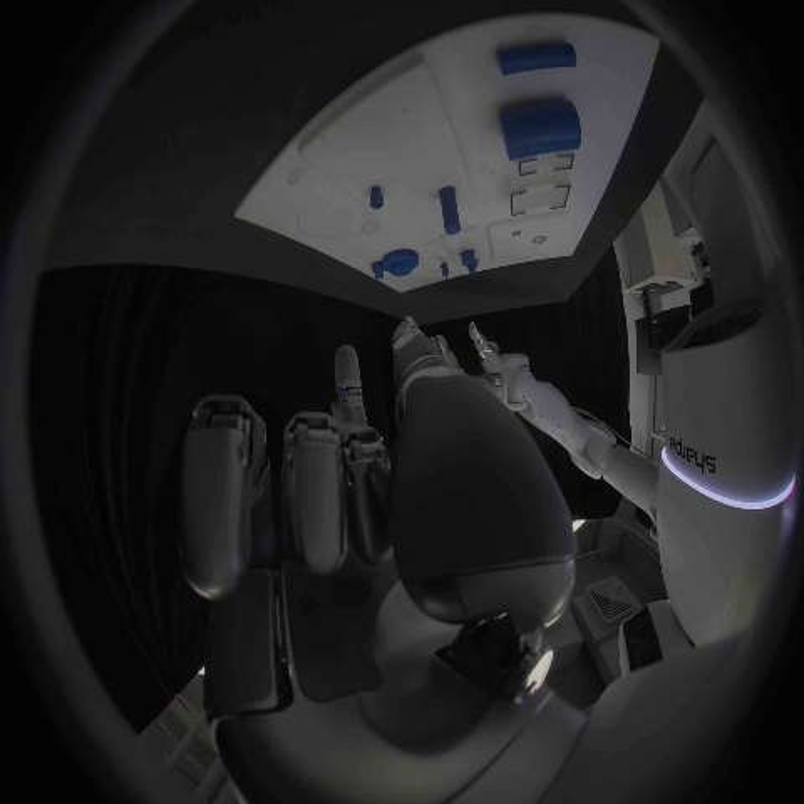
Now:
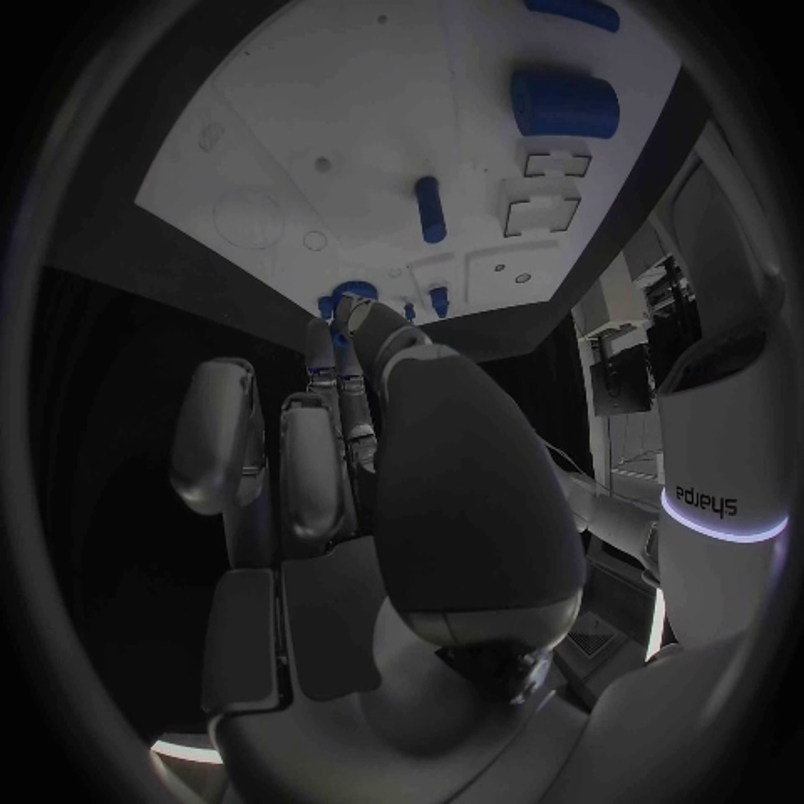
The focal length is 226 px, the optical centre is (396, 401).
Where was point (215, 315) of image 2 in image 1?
[288, 282]
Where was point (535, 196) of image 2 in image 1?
[531, 187]
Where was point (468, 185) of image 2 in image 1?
[479, 182]
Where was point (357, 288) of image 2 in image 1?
[402, 255]
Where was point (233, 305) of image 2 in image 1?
[304, 274]
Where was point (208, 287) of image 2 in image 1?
[285, 263]
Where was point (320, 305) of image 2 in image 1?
[373, 268]
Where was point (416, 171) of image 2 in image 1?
[438, 185]
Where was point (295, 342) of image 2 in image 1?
[351, 296]
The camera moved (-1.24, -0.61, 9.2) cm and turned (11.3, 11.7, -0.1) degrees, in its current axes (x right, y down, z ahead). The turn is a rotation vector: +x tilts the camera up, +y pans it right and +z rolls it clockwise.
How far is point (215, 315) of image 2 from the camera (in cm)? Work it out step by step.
In image 1: (288, 282)
Lens distortion: too large to triangulate
Depth: about 25.2 cm
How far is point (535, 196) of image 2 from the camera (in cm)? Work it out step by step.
In image 1: (531, 187)
Lens distortion: too large to triangulate
Depth: about 13.2 cm
